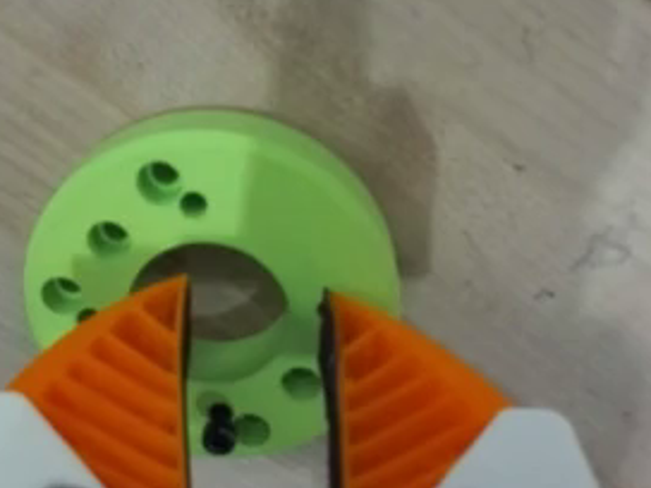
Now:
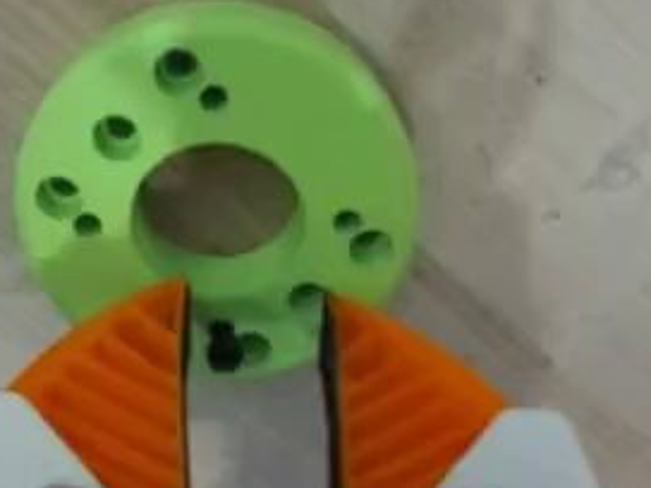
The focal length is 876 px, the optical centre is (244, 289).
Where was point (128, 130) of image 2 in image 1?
[121, 233]
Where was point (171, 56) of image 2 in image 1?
[155, 166]
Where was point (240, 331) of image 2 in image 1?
[238, 413]
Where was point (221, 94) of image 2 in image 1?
[200, 199]
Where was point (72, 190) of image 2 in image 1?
[76, 288]
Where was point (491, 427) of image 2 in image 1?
on the gripper
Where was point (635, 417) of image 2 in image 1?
out of view
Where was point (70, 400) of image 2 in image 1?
on the gripper
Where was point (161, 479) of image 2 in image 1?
on the gripper
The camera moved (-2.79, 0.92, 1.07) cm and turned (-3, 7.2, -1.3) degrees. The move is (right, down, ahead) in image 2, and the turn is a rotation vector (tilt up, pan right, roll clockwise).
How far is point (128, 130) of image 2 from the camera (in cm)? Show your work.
Match in image 1: (121, 233)
Lens distortion: small
Without the rotation = (121, 233) rotated by (3, -7.2, 1.3) degrees = (7, 180)
Shift in x = 7 - 128 = -121 px
Pixels from centre = 7 - 244 = -237 px
Depth = (focal length * move right - pixels from centre * move ahead) / shift = (876 * (-2.79) - (-237) * 1.07) / (-121) = (-2444.04 - (-253.59)) / (-121) = -2190.45 / (-121) = 18.1 cm
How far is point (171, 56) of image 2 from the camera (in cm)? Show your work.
Match in image 1: (155, 166)
Lens distortion: small
Without the rotation = (155, 166) rotated by (3, -7.2, 1.3) degrees = (44, 112)
Shift in x = 44 - 171 = -127 px
Pixels from centre = 44 - 244 = -200 px
Depth = (focal length * move right - pixels from centre * move ahead) / shift = (876 * (-2.79) - (-200) * 1.07) / (-127) = (-2444.04 - (-214)) / (-127) = -2230.04 / (-127) = 17.6 cm
